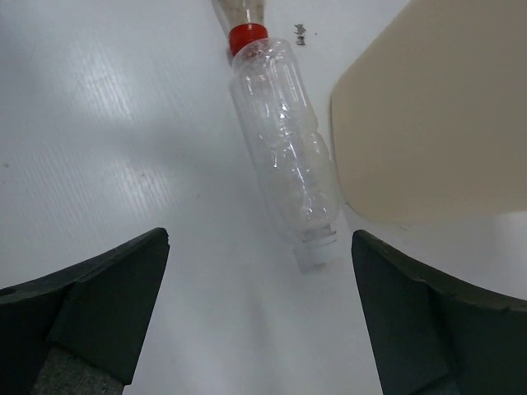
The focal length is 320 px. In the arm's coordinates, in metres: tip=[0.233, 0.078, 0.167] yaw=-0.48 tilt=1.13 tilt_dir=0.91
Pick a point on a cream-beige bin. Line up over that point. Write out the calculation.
Cream-beige bin: pixel (429, 107)
Where the gripper would land: (201, 251)
Offset right in the picture ≈ 0.128 m
Offset up in the picture ≈ 0.096 m
Picture right, in the arm's axes = (cos(yaw), sin(yaw)) = (cos(-0.48), sin(-0.48)) = (0.887, -0.462)
Picture up, in the arm's axes = (-sin(yaw), cos(yaw)) = (0.462, 0.887)
Move = offset right * picture right + offset up * picture up = 0.128 * (0.887, -0.462) + 0.096 * (0.462, 0.887) = (0.158, 0.026) m
Goal = tip + move = (0.233, 0.078) + (0.158, 0.026) = (0.391, 0.104) m
Length of the move = sqrt(0.158^2 + 0.026^2) = 0.160 m
Lined up before moving (within 0.02 m)? 0.160 >= 0.02, so no
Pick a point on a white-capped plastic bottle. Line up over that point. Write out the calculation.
White-capped plastic bottle: pixel (290, 155)
Where the gripper would land: (201, 251)
Offset right in the picture ≈ 0.087 m
Offset up in the picture ≈ 0.102 m
Picture right, in the arm's axes = (cos(yaw), sin(yaw)) = (cos(-0.48), sin(-0.48)) = (0.887, -0.462)
Picture up, in the arm's axes = (-sin(yaw), cos(yaw)) = (0.462, 0.887)
Move = offset right * picture right + offset up * picture up = 0.087 * (0.887, -0.462) + 0.102 * (0.462, 0.887) = (0.124, 0.050) m
Goal = tip + move = (0.233, 0.078) + (0.124, 0.050) = (0.357, 0.128) m
Length of the move = sqrt(0.124^2 + 0.050^2) = 0.134 m
Lined up before moving (within 0.02 m)? 0.134 >= 0.02, so no
